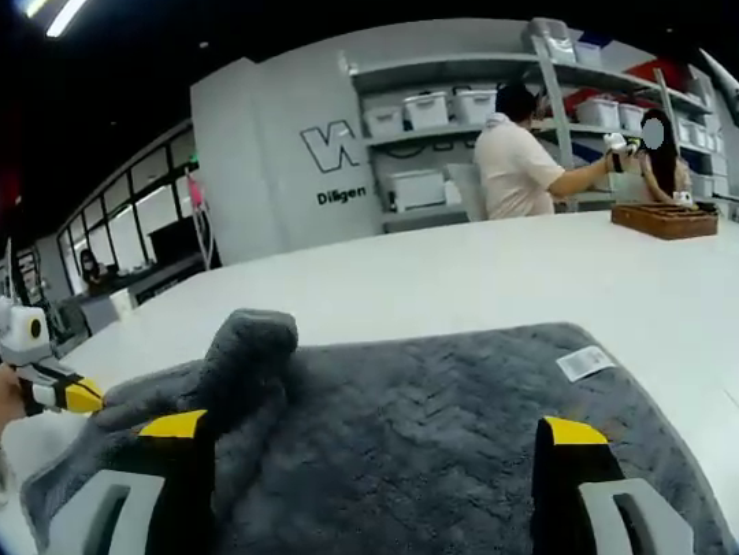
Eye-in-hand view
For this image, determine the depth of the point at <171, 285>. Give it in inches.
Roughly 87.2 inches

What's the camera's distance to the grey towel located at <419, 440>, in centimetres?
Roughly 16.4 centimetres

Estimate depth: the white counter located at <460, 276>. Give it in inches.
Roughly 17.6 inches

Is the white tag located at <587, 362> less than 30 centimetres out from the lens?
Yes

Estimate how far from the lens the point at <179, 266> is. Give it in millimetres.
Roughly 2351 millimetres

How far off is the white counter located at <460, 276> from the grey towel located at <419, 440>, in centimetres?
Roughly 32.4 centimetres

